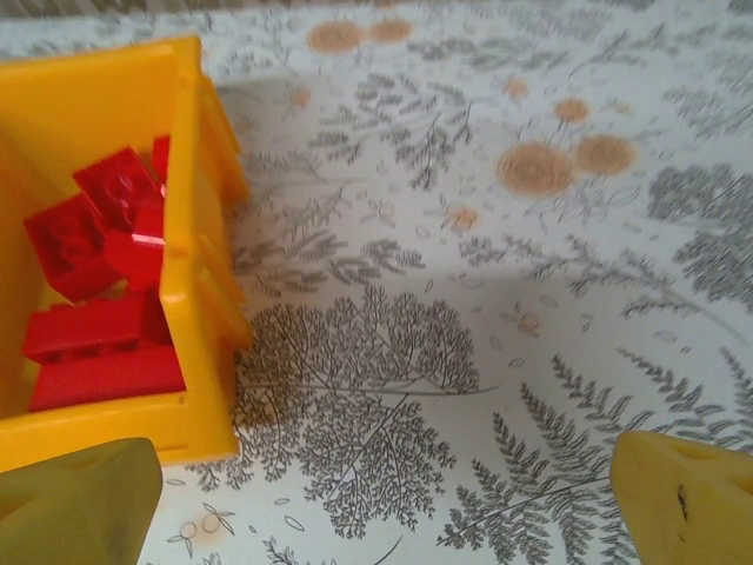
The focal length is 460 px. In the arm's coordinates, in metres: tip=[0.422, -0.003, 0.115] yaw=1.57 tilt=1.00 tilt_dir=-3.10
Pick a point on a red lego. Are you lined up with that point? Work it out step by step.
Red lego: at (66, 236)
Spot straight below the gripper: (402, 509)
Offset right in the picture ~ -0.159 m
Offset up in the picture ~ 0.120 m
Picture right, in the arm's axes = (cos(yaw), sin(yaw)) = (cos(1.57), sin(1.57)) = (0.001, 1.000)
Picture up, in the arm's axes = (-sin(yaw), cos(yaw)) = (-1.000, 0.001)
Move = offset right * picture right + offset up * picture up = -0.159 * (0.001, 1.000) + 0.120 * (-1.000, 0.001) = (-0.120, -0.159) m
Goal = tip + move = (0.422, -0.003) + (-0.120, -0.159) = (0.302, -0.162) m
Length of the move = sqrt((-0.120)**2 + (-0.159)**2) = 0.199 m
Lined up (within 0.02 m)? 0.199 >= 0.02, so no
